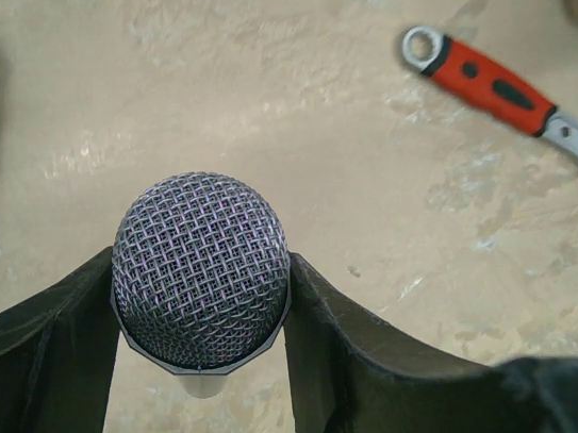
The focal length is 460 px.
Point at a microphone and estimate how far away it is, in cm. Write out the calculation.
Position in the image: (201, 263)
Edges: (140, 352), (262, 198)
Size in pixels = √((262 - 140)² + (352 - 198)²) = 196 px
Physical size ≈ 4.5 cm
Distance from the camera = focal length × physical size / size in pixels = 460 × 4.5 / 196 = 10.6 cm
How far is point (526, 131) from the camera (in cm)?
35.5
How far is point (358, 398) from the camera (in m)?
0.062
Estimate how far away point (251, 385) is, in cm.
36.5
